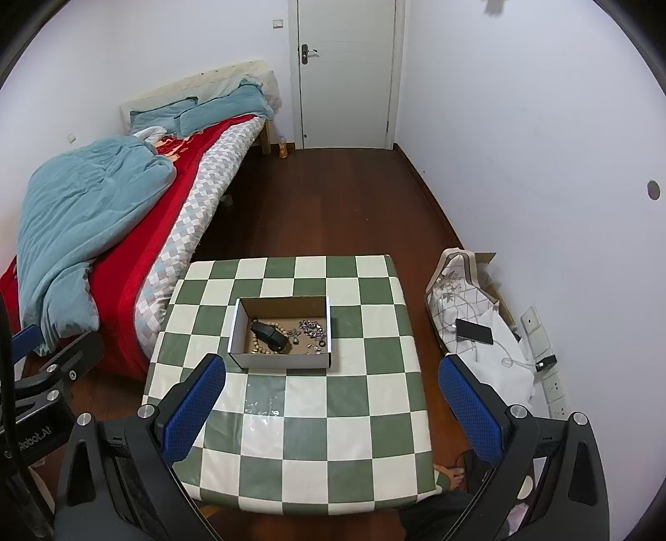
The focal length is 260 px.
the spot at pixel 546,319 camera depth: 62 centimeters.
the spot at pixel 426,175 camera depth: 160 centimeters.
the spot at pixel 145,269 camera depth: 57 centimeters.
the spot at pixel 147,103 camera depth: 144 centimeters.
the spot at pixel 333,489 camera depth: 32 centimeters.
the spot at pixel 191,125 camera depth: 142 centimeters.
